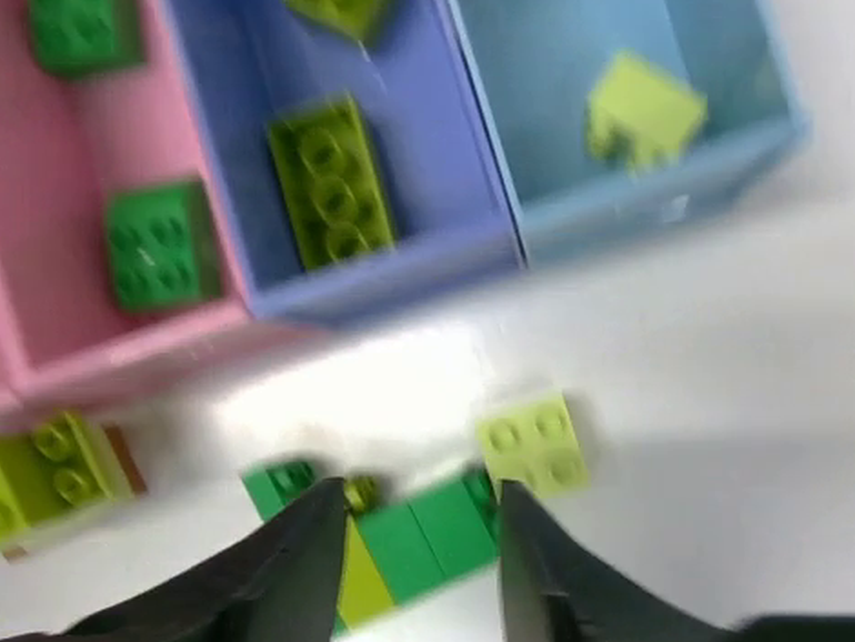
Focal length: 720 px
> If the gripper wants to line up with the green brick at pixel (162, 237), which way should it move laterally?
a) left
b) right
a)
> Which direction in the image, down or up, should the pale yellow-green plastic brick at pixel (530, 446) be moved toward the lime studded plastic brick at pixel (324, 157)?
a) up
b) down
a)
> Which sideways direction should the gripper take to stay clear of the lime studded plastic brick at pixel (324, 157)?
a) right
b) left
a)
